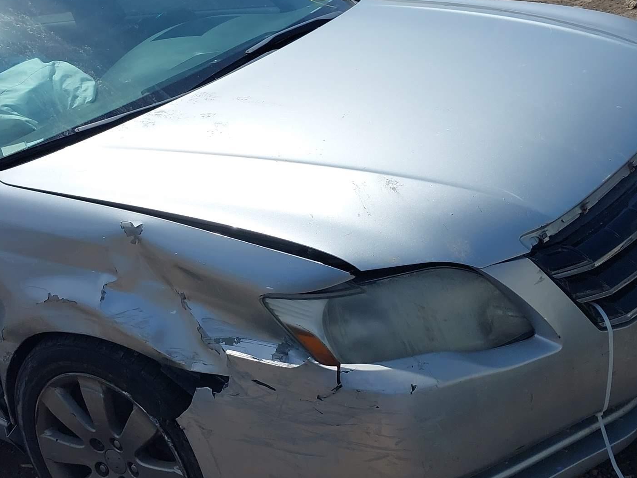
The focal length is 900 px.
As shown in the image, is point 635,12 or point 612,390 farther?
point 635,12

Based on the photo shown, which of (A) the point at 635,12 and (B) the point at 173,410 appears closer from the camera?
(B) the point at 173,410

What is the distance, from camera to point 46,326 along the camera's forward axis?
2.29 m

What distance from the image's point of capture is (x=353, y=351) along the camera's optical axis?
6.26 feet

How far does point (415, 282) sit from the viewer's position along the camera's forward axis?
193cm

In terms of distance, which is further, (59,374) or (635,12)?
(635,12)

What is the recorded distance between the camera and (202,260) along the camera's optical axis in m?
1.98

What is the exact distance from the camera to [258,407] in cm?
197

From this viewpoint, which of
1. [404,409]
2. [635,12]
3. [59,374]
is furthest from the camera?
[635,12]

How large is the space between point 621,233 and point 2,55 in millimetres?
1887

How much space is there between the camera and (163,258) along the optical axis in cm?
204

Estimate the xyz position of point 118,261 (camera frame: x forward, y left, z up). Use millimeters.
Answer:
(2114, 478, -54)

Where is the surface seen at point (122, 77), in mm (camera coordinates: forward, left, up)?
(2800, 619, 512)

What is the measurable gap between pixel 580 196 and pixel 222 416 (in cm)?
95

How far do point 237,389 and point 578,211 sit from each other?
87 centimetres

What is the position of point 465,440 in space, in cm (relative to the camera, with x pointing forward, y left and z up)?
(191, -30, -42)

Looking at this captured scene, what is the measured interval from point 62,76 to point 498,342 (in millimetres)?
1592

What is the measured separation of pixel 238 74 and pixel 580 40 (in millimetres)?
1062

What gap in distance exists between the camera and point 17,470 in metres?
3.19

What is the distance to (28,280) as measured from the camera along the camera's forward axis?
7.51 ft

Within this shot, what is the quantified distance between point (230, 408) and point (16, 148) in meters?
1.03

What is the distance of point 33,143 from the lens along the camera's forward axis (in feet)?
8.21

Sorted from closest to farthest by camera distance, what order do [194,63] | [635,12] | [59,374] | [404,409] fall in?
[404,409]
[59,374]
[194,63]
[635,12]
